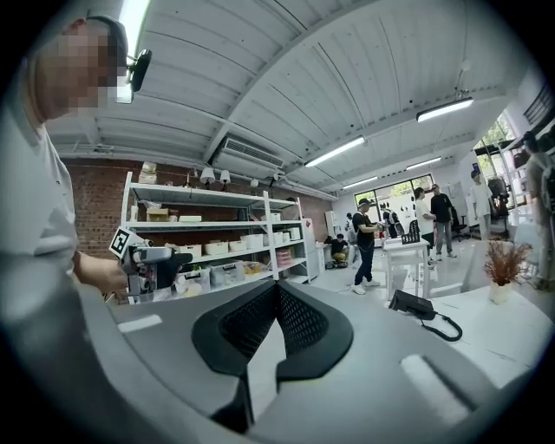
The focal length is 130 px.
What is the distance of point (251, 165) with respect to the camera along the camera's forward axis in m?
2.450

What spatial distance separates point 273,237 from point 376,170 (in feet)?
12.113

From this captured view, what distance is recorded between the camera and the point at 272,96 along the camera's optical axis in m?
1.353

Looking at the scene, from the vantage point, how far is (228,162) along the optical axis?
7.302 feet

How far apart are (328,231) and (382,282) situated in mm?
3262

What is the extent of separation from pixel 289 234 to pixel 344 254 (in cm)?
220.0

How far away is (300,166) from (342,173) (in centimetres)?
197.3

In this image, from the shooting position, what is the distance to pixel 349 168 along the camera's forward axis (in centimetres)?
371.1

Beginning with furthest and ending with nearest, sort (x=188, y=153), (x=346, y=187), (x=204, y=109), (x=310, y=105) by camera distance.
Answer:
(x=346, y=187) > (x=188, y=153) > (x=310, y=105) > (x=204, y=109)

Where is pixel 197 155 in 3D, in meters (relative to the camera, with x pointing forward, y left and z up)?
(2.253, 1.628, 1.215)

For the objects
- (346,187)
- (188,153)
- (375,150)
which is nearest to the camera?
(188,153)

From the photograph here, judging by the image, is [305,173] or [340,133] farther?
[305,173]

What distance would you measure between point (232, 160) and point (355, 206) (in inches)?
199.22

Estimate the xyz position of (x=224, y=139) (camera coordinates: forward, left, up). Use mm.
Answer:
(1892, 894, 1269)

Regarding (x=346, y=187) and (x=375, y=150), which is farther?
(x=346, y=187)

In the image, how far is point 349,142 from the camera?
1.870 metres

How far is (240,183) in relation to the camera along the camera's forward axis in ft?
9.177

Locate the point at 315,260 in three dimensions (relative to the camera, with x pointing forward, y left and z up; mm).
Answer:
(3140, -923, -1118)

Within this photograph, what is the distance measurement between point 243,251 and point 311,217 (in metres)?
3.217

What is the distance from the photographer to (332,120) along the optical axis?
183.8cm

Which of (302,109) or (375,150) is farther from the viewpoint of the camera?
(375,150)

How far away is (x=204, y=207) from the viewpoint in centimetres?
211.4

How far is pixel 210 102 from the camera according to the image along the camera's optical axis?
125.8cm
